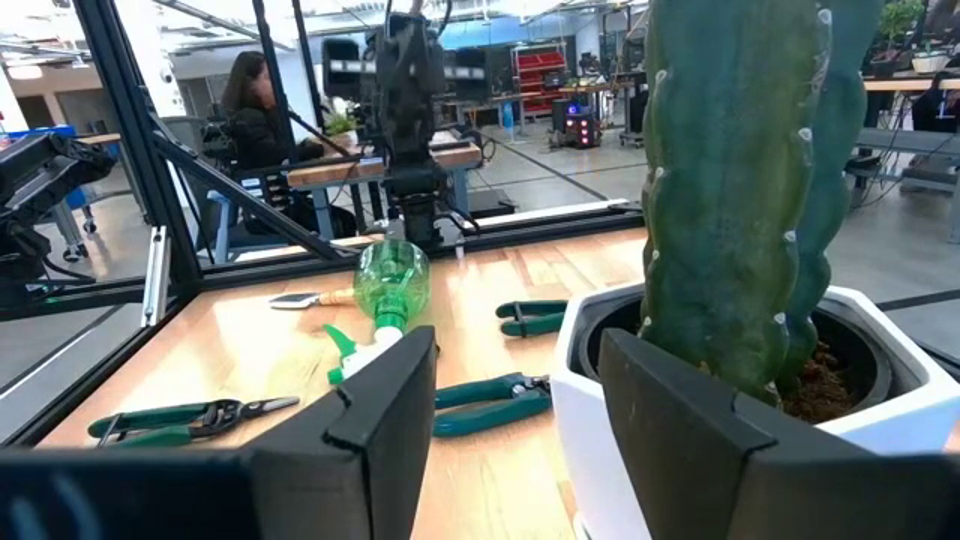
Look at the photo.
Query: A caption banner slides in from one edge of the photo. From which edge, bottom or top, must it come to cover the tall cactus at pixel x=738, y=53 before the dark green handle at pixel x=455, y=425?
Result: top
Query: Pulling a string tight with the dark green handle as the anchor and the tall cactus as the far end, which way does it stretch in the image, right or left?
Result: right
Query: If the tall cactus switched sides relative to the gripper, would it end up on the camera's right?
Result: no
Query: In pixel coordinates with the origin at the top-left and y increasing downward, which has the larger y value: the dark green handle or the tall cactus?
Result: the dark green handle
Query: If a point cloud filter discards everything beyond a cutoff distance, which of the dark green handle or the tall cactus could survive while the other is cut?
Result: the tall cactus
